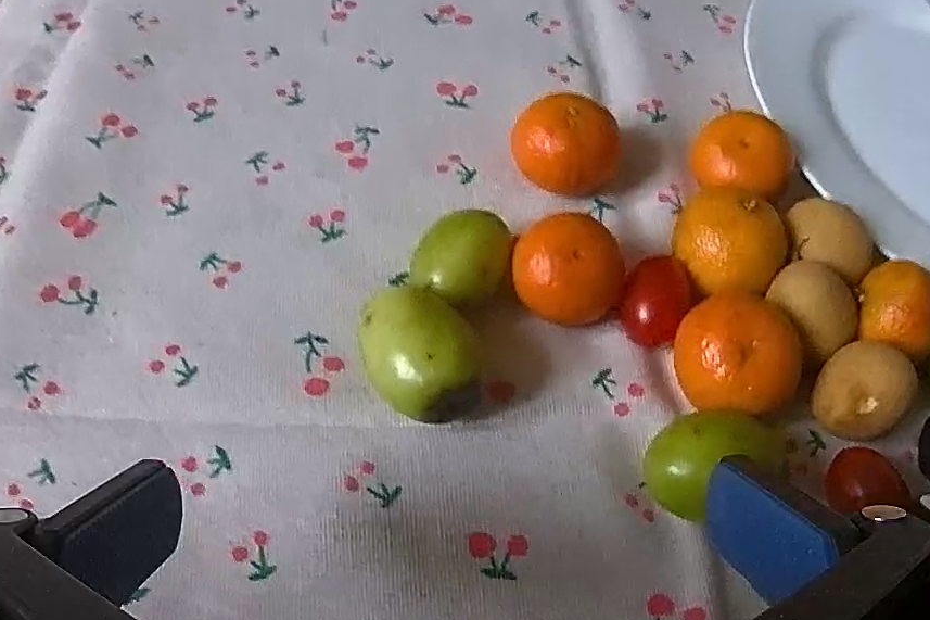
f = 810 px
hey, in this photo is the red tomato located at [659, 287] on the left or right side of the green fruit located at [418, 345]? right
Quick check: is the green fruit located at [418, 345] more than 16 mm wide? (Y/N) Y
